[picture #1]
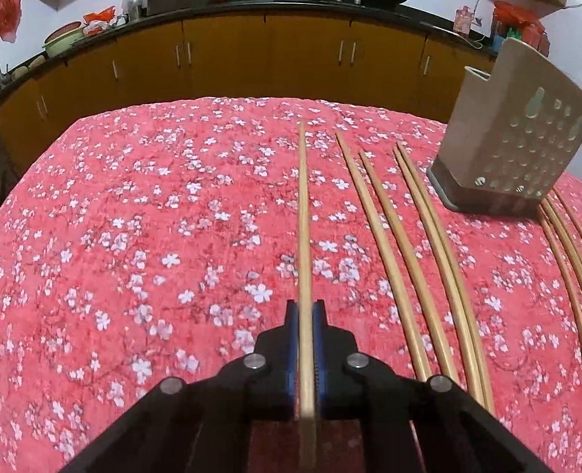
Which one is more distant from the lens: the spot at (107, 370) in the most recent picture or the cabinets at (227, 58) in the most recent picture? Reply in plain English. The cabinets at (227, 58) in the most recent picture is further away.
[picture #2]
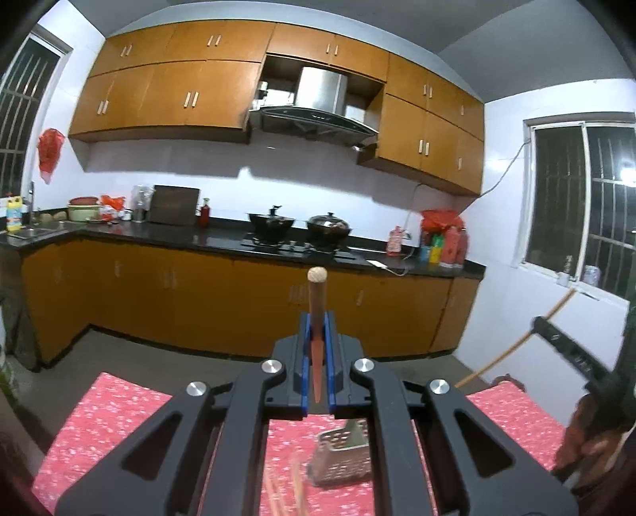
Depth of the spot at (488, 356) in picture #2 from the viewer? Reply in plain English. It's about 150.9 centimeters away.
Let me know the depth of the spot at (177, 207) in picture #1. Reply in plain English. It's about 17.2 centimeters away.
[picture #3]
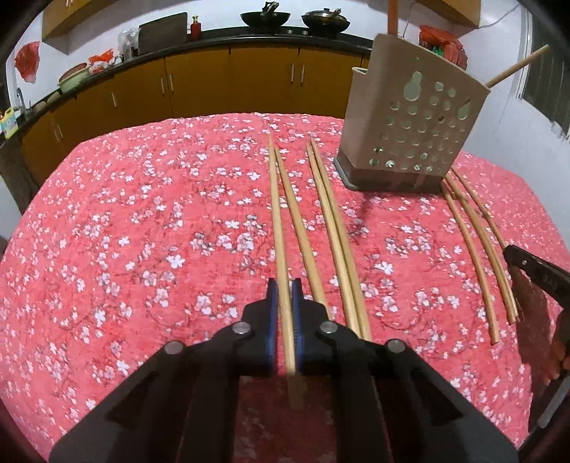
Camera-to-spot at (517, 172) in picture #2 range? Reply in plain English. Estimated at 137.5 centimeters.
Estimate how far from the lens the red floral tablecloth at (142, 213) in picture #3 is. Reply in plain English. About 16.0 centimeters from the camera.
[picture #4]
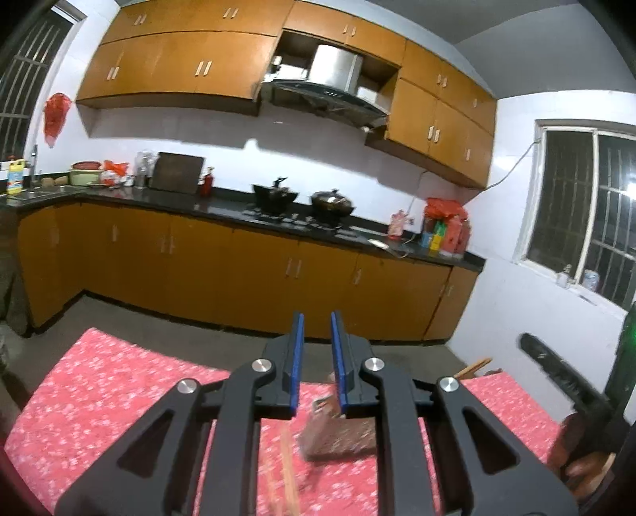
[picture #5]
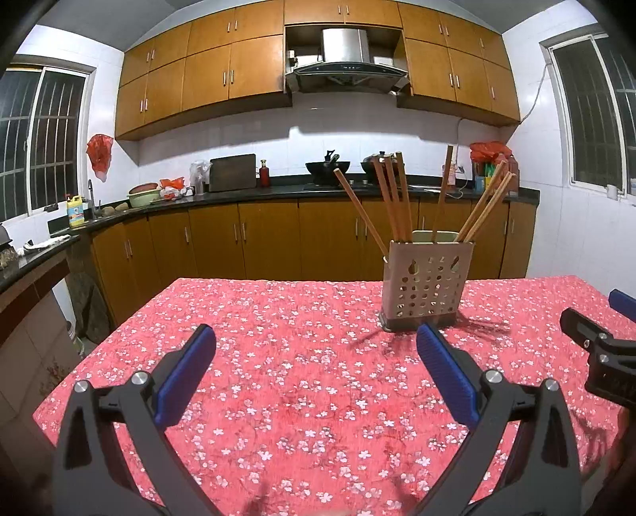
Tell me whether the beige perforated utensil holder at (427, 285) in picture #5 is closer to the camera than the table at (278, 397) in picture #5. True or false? False.
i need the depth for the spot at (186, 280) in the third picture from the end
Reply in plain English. It's roughly 12.7 centimeters from the lens.
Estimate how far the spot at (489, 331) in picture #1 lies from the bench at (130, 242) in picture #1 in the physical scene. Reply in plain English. About 22.8 centimeters, straight-line.
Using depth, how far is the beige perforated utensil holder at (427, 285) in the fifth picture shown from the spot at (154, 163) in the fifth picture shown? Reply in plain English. It comes to 250.7 centimeters.
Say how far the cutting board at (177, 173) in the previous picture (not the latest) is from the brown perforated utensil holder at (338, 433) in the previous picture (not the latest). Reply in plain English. approx 187.6 centimeters
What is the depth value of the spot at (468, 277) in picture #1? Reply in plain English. Roughly 14.5 centimeters from the viewpoint.
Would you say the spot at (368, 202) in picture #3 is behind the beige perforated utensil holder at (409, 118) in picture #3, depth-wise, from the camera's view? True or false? True.
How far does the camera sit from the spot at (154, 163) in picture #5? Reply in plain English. 185.6 centimeters.
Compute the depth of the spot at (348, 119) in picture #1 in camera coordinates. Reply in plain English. 26.8 centimeters, roughly.
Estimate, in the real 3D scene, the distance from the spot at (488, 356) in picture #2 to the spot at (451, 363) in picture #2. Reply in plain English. About 35.3 centimeters.
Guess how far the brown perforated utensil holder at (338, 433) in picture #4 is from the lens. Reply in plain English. Estimated at 25.3 centimeters.
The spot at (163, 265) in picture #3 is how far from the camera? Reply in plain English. Estimated at 13.2 centimeters.
